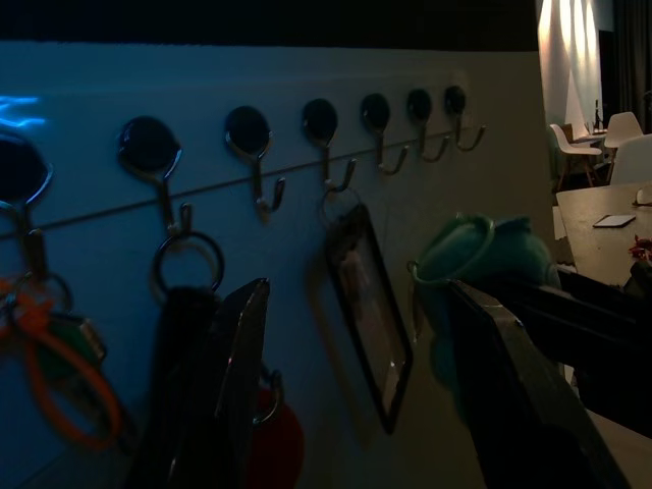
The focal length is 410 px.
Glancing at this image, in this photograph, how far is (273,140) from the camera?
180mm

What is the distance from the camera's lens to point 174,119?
5.79 inches

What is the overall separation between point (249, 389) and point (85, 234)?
0.259 ft

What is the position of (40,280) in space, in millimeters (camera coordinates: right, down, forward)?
(-82, 10, 117)

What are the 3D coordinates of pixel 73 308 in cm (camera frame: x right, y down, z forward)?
(-7.6, 1.9, 12.3)

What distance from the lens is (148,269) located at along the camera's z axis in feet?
0.460

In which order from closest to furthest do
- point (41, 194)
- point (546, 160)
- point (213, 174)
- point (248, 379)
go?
point (248, 379) < point (41, 194) < point (213, 174) < point (546, 160)

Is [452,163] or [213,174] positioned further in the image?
[452,163]

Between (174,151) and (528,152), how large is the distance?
1.122ft

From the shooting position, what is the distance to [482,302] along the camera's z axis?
9.3 cm

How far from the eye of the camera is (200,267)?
6.07 inches

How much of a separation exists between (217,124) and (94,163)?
0.049 meters

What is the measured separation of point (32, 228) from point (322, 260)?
12.2cm

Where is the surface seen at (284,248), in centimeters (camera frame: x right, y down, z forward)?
(-1.8, 0.1, 18.6)

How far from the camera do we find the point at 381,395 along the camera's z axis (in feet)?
0.726

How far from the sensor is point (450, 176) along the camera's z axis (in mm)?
287

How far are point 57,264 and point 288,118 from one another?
0.111 meters

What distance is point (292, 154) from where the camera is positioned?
0.188 m

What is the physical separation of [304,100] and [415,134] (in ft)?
0.306

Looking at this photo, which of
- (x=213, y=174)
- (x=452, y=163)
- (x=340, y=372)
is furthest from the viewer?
(x=452, y=163)

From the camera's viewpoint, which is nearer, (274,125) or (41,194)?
(41,194)

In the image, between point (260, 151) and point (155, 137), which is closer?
point (155, 137)

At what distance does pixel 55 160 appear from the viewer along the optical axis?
0.120 m
